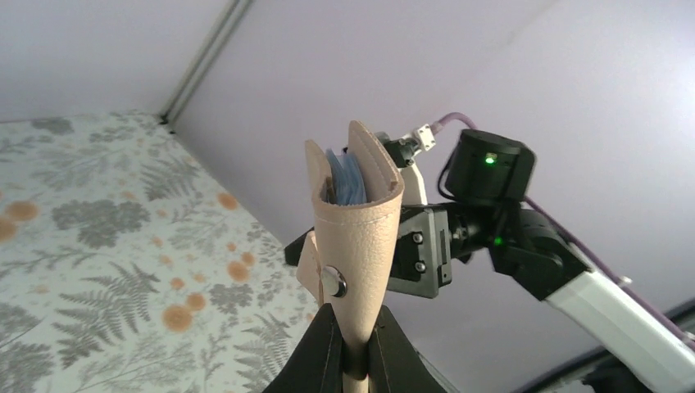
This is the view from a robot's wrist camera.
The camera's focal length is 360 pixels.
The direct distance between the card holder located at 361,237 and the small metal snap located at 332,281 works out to 1.2 centimetres.
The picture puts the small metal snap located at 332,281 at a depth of 7.2 centimetres.
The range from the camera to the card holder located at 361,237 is 6.8 centimetres.
